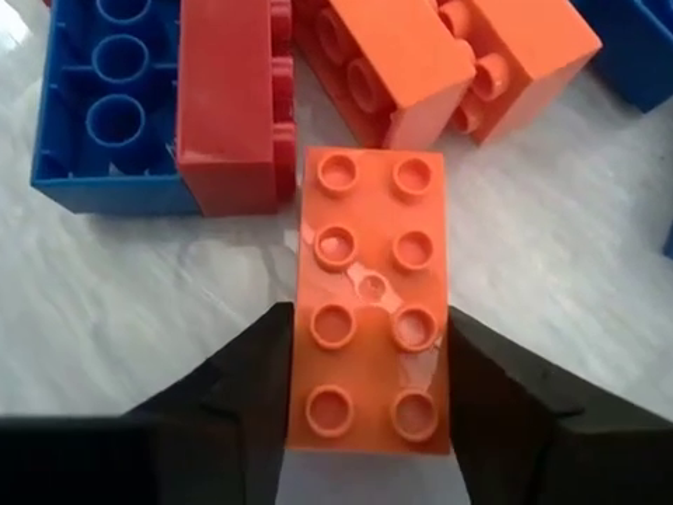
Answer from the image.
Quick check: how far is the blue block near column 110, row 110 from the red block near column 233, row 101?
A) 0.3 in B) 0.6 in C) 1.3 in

C

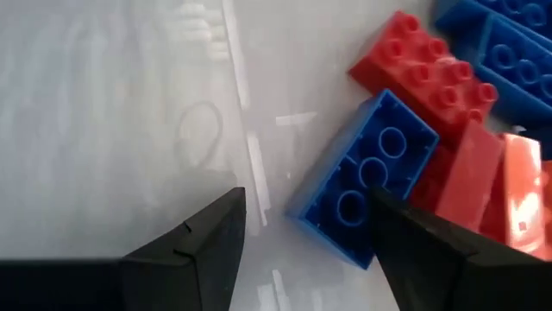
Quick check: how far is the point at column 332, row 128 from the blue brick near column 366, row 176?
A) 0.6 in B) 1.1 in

B

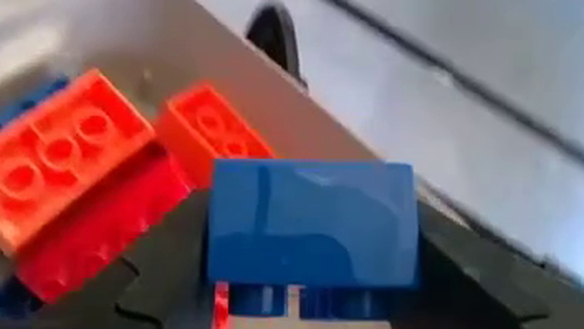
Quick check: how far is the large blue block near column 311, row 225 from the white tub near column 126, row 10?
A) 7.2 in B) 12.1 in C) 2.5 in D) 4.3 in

A

